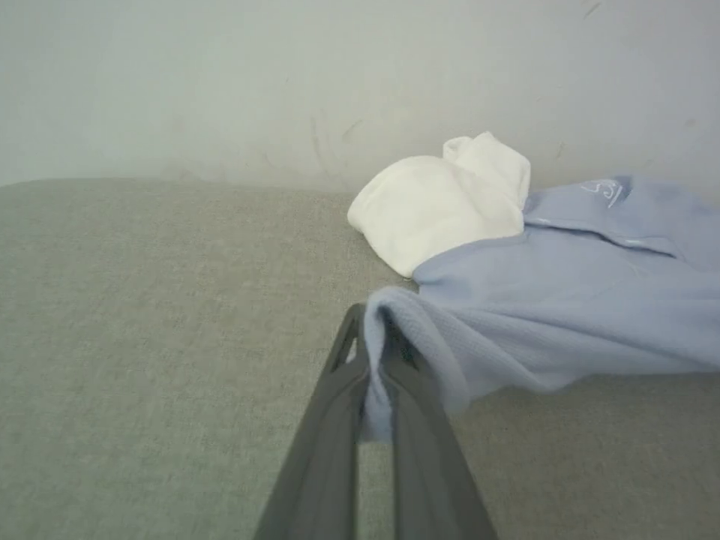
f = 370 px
Is the surface at (22, 412) nearer to the camera than the surface at (696, 181), or the other way round?
[A] the surface at (696, 181)
[B] the surface at (22, 412)

B

Distance, the surface at (208, 398) to the surface at (205, 372), in cm?

1.5 cm

What depth does the camera see the surface at (96, 400) at?
[A] 10.2 cm
[B] 17.6 cm

B

Find the distance between the surface at (205, 372) and the camera.
[A] 28.1 cm
[B] 18.7 cm

B

